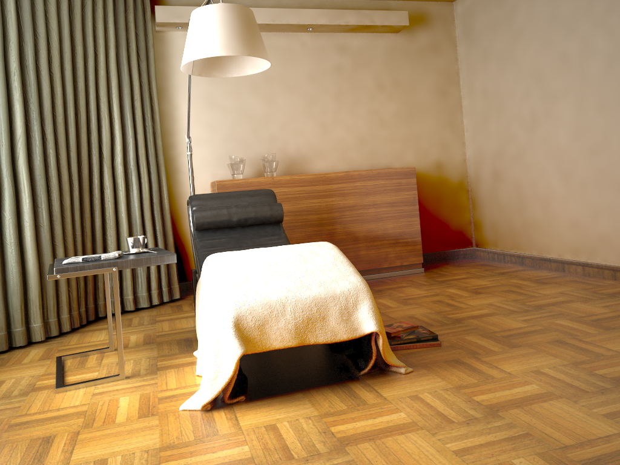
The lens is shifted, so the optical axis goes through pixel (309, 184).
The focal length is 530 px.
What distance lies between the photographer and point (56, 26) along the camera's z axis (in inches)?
134

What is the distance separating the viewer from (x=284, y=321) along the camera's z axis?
1.99 meters

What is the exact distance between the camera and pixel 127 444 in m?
1.70

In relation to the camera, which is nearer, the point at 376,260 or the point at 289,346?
the point at 289,346

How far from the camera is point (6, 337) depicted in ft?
9.71

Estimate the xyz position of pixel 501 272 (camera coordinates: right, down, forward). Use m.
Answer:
(1.51, 0.70, 4.21)

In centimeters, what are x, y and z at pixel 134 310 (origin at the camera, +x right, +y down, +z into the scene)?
(-128, 91, 388)

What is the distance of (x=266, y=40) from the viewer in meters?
4.64

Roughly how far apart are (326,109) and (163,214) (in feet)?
5.56

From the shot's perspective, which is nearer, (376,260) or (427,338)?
(427,338)

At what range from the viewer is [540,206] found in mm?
4228

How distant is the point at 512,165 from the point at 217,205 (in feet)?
8.42

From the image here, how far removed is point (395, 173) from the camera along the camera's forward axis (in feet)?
14.6

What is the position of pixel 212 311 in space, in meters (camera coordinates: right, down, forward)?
(-0.40, 0.52, 2.18)

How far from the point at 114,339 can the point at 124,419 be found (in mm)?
1247

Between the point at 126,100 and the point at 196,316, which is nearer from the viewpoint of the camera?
the point at 196,316

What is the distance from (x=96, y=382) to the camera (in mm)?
2298

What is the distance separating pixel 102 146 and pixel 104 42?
0.74m

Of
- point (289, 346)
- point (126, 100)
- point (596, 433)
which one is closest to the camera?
point (596, 433)

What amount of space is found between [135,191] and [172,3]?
5.39 ft

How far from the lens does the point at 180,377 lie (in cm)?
231

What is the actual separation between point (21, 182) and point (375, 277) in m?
2.67

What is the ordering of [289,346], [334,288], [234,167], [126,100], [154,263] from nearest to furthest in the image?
[289,346] → [334,288] → [154,263] → [126,100] → [234,167]
